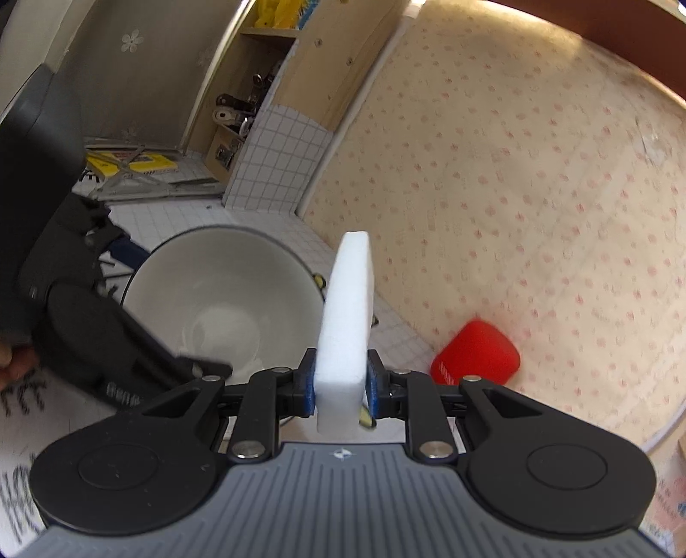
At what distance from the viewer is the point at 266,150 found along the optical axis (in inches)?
15.91

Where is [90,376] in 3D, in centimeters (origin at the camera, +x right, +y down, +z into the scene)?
(-9.2, 3.5, 8.5)

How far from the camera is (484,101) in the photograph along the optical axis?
31.2 cm

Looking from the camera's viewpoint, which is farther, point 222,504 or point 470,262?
point 470,262

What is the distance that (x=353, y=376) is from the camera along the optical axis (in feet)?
0.334

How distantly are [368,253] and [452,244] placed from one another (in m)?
0.246

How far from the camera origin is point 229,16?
381mm

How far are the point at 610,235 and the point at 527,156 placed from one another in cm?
12.4

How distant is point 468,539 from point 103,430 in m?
0.075

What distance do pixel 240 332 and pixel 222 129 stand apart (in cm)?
43.8

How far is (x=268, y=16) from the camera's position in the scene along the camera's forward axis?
38.3 centimetres

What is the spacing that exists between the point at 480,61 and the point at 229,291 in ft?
1.282

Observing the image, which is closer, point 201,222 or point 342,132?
point 201,222

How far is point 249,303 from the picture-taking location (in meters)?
0.196

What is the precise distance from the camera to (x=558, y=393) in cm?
28.4

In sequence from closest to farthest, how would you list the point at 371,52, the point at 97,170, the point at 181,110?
the point at 97,170 → the point at 371,52 → the point at 181,110

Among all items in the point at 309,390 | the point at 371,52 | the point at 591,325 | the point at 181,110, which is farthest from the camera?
the point at 181,110

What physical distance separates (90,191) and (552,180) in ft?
1.707

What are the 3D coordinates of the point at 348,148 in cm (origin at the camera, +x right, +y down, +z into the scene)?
(0.6, -19.4, 44.6)

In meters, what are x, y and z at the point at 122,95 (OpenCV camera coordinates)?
(-0.353, -0.294, 0.354)

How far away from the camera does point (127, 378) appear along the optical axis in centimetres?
9.6

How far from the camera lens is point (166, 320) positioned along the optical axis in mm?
168

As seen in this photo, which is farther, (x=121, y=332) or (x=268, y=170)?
(x=268, y=170)
